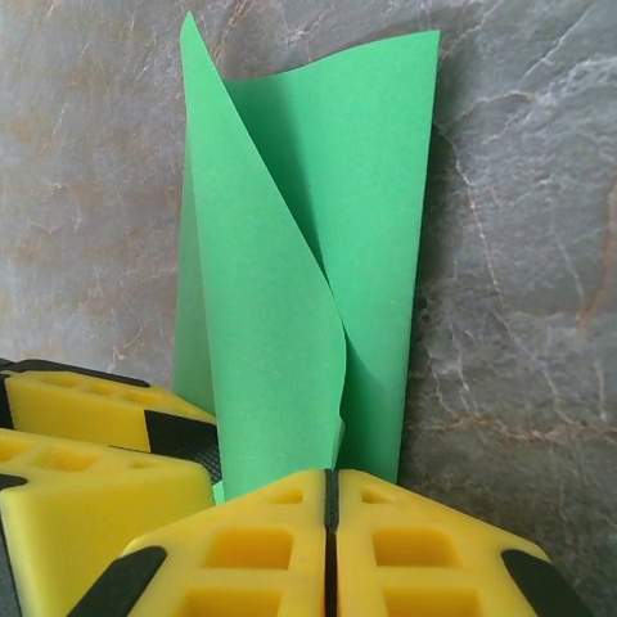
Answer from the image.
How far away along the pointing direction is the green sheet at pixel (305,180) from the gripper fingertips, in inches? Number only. 1.3
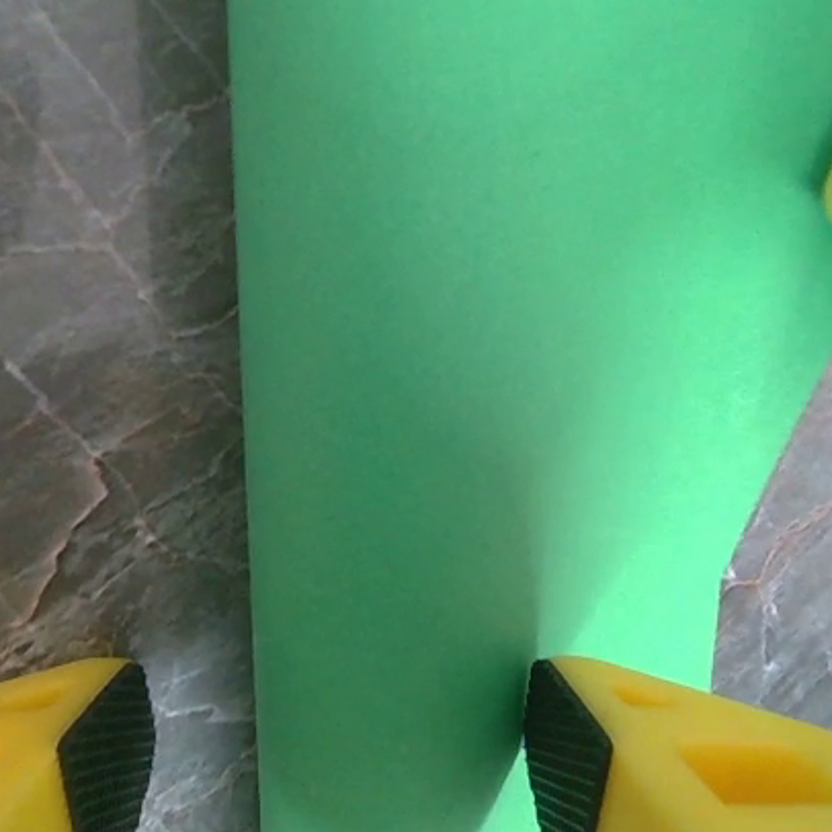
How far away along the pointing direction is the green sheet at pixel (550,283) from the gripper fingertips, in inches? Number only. 0.9
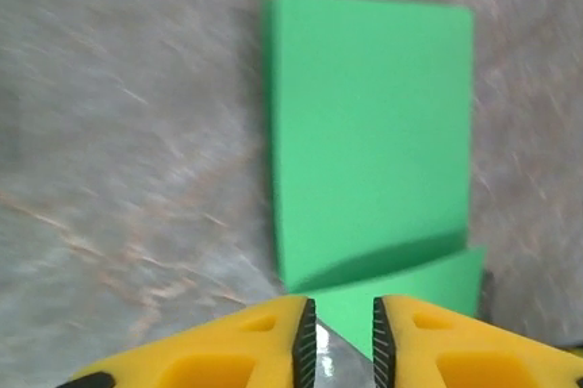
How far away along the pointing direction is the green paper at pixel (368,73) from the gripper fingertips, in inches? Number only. 4.6
